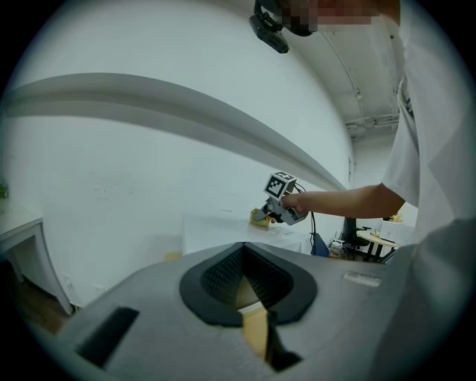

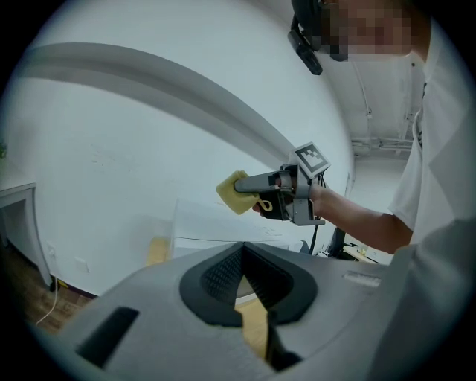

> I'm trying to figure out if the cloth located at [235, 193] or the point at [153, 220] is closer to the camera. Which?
the cloth located at [235, 193]
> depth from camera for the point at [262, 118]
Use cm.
53 centimeters
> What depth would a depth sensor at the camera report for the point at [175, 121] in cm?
45 centimeters
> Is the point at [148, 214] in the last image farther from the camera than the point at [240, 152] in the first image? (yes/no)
no
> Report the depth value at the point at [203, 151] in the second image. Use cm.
55 centimeters
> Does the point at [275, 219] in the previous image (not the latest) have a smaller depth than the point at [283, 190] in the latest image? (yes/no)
no
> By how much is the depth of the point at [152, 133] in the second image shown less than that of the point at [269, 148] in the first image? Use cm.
36 centimeters
